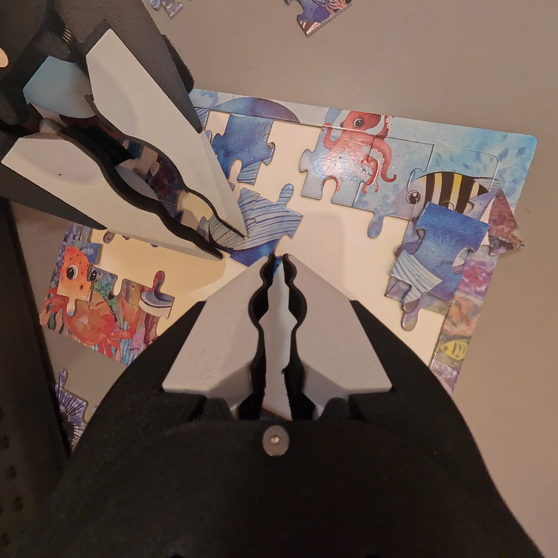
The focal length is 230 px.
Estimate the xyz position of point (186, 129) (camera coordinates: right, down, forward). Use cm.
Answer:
(-4.2, -6.8, 10.6)

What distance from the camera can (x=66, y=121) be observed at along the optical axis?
0.119m

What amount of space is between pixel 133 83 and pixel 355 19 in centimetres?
15.5

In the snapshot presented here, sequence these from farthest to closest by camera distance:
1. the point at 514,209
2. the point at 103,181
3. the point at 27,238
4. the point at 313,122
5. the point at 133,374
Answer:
the point at 27,238 → the point at 313,122 → the point at 514,209 → the point at 103,181 → the point at 133,374

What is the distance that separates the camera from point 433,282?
5.33 inches

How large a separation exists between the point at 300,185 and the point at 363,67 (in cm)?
8.4

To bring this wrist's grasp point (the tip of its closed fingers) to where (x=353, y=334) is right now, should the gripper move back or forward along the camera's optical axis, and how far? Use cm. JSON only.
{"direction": "back", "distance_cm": 7.2}

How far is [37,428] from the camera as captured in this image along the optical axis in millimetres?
178

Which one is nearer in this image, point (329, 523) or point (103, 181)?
point (329, 523)

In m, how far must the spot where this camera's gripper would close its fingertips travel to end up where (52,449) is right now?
0.228

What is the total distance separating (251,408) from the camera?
15.5cm

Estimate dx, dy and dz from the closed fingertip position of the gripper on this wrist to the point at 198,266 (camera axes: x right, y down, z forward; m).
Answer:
(-0.060, 0.006, 0.018)

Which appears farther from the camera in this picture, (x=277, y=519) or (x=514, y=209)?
(x=514, y=209)

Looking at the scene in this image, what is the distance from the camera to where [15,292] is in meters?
0.197

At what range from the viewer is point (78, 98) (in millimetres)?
106

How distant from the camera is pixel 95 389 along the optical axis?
0.608 ft

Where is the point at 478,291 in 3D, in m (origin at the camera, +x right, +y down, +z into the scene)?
(0.111, 0.007, 0.130)

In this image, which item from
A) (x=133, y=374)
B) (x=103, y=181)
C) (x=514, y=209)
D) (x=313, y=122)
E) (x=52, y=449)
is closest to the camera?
(x=133, y=374)

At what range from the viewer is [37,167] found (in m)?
0.097

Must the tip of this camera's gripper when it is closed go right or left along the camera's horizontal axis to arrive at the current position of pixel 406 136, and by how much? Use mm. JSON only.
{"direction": "right", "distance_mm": 78}

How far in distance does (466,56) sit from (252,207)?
0.154 metres

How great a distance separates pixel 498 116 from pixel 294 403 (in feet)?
0.678

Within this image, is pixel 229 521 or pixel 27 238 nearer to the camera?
pixel 229 521

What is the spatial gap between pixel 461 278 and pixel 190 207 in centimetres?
18.3

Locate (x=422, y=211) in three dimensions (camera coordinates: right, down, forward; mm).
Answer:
(85, -40, 139)

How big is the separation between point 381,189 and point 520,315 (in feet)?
0.333

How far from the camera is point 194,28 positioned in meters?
0.182
